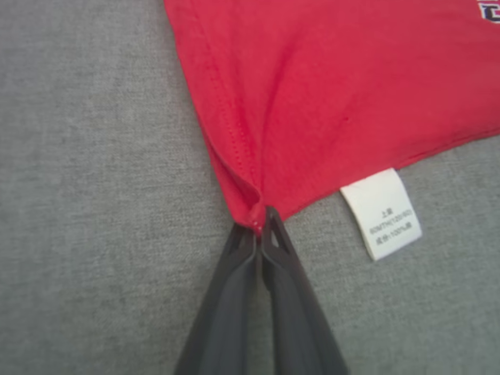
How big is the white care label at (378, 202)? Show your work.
Physical size: about 3.1 cm
Endpoints: (367, 177), (399, 249)
Apparent size = sqrt((399 - 367)^2 + (249 - 177)^2) = 79 px
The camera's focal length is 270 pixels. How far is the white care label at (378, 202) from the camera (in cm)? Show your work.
Distance from the camera = focal length * physical size / apparent size = 270 * 3.1 / 79 = 10.6 cm
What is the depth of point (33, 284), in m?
0.078
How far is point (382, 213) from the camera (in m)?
0.105
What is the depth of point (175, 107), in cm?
10.8
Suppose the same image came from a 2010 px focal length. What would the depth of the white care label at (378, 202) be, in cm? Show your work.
Distance from the camera = focal length * physical size / apparent size = 2010 * 3.1 / 79 = 78.9 cm
